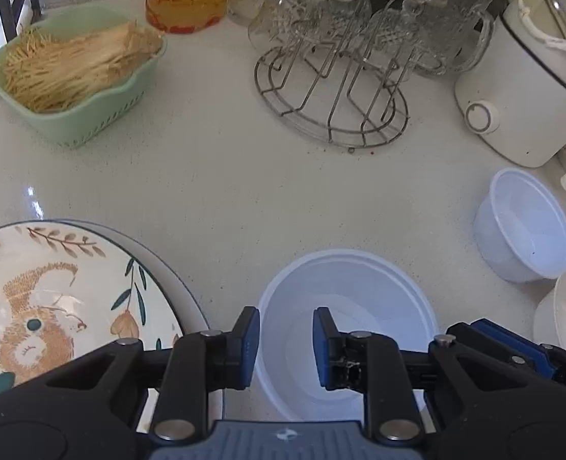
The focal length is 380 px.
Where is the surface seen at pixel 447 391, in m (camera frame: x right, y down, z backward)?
(0.038, 0.037, -0.077)

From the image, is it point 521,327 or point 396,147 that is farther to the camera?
point 396,147

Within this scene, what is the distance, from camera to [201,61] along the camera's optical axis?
0.368 meters

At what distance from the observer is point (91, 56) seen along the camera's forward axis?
0.232m

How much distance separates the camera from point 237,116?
13.27 inches

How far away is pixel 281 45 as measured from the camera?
40.4 centimetres

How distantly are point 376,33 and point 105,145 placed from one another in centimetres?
28.2

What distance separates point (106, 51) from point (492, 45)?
0.394m

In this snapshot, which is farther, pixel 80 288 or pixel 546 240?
pixel 546 240

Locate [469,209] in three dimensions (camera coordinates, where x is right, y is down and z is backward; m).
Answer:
(0.187, -0.020, -0.350)

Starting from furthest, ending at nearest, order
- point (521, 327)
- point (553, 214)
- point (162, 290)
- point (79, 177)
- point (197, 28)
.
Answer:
point (197, 28)
point (553, 214)
point (521, 327)
point (79, 177)
point (162, 290)

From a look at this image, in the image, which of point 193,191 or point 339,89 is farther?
point 339,89

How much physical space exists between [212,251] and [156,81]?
191 mm

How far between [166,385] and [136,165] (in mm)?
247

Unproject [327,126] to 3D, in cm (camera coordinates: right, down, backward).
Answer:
(4.1, -9.6, -34.5)

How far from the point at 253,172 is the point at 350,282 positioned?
0.128 meters

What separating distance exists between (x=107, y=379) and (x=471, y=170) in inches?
15.94

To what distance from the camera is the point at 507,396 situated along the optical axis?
63mm

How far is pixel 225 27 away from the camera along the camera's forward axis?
409 millimetres

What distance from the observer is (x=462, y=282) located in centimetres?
30.4

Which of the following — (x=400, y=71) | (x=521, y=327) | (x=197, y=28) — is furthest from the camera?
(x=400, y=71)

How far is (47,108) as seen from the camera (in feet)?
0.805

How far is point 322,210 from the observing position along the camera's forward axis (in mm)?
306
